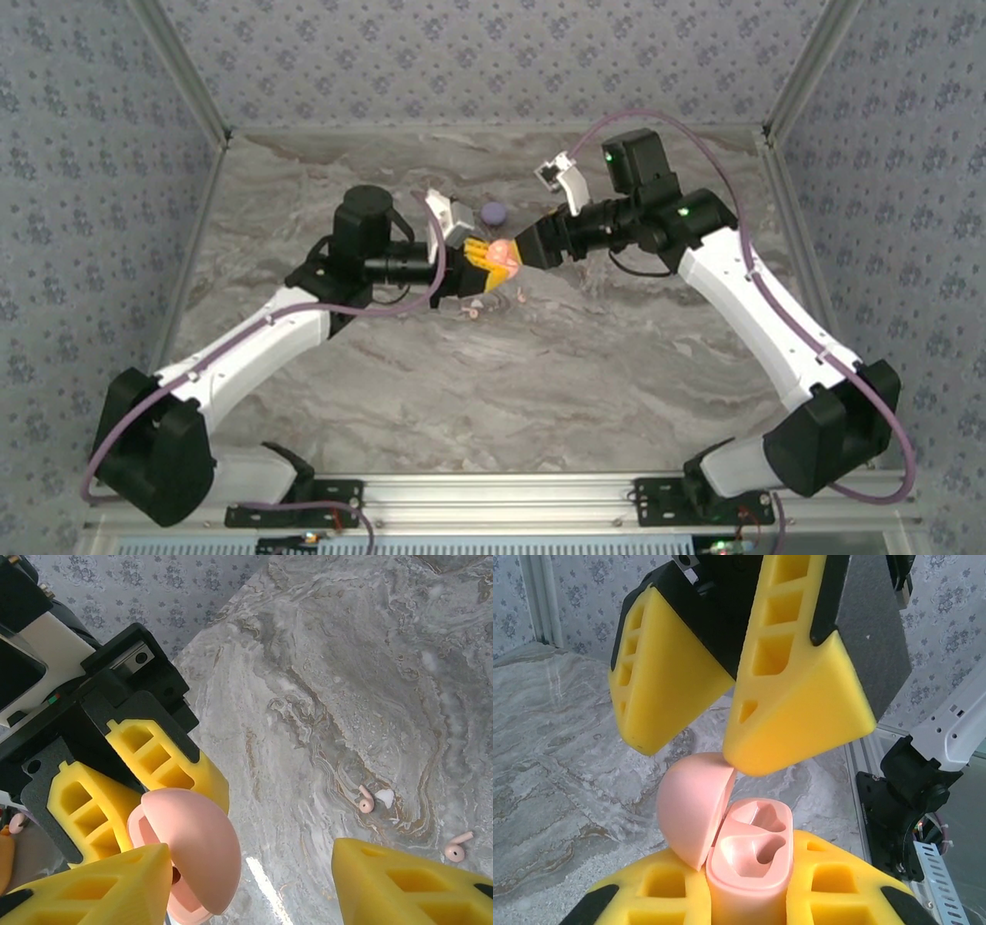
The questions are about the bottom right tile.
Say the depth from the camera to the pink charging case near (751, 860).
~7.3 cm

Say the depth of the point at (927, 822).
~50.3 cm

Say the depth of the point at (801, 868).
~7.0 cm

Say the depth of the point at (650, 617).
~10.8 cm

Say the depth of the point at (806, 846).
~8.0 cm

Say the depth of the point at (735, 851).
~7.2 cm

